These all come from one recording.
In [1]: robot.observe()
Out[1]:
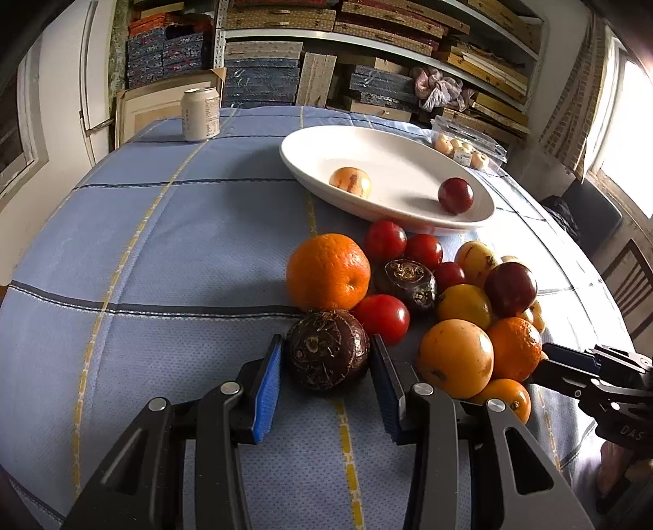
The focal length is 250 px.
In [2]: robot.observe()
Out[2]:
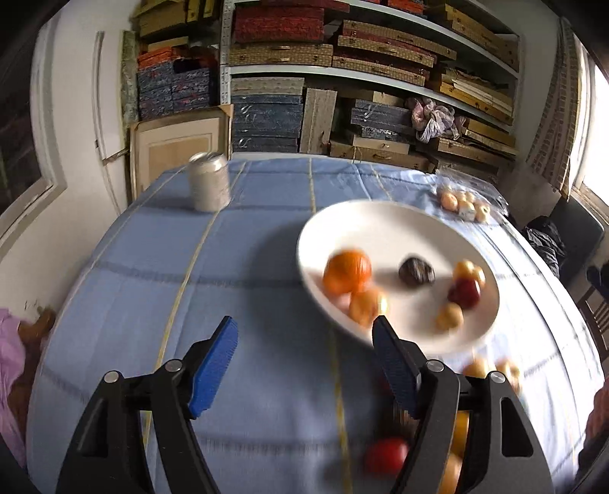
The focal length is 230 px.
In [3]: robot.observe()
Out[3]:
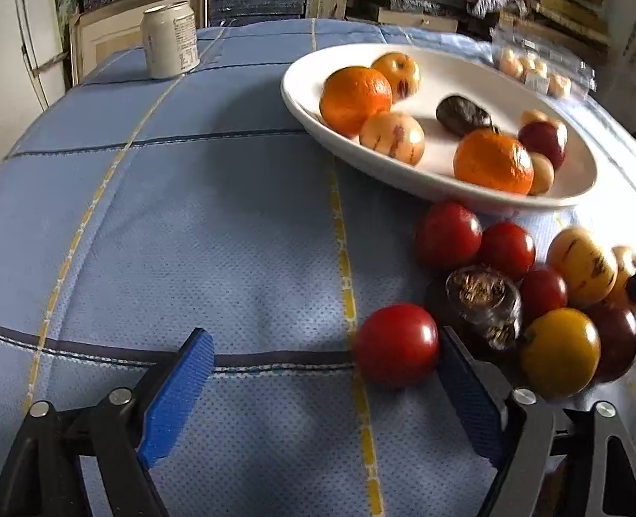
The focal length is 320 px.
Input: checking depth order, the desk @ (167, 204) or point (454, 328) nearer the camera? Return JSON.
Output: {"answer": "point (454, 328)"}
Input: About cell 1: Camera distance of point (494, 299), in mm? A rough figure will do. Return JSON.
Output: {"answer_mm": 137}
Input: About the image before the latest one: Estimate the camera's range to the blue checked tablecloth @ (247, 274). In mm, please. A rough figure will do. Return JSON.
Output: {"answer_mm": 259}
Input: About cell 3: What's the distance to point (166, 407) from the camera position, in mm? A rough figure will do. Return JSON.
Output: {"answer_mm": 74}
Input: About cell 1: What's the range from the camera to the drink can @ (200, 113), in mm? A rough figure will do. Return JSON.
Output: {"answer_mm": 287}
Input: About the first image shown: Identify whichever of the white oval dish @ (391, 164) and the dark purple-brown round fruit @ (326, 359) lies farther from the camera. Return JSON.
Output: {"answer": "white oval dish"}
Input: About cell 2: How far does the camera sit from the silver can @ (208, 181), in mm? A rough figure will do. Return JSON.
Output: {"answer_mm": 316}
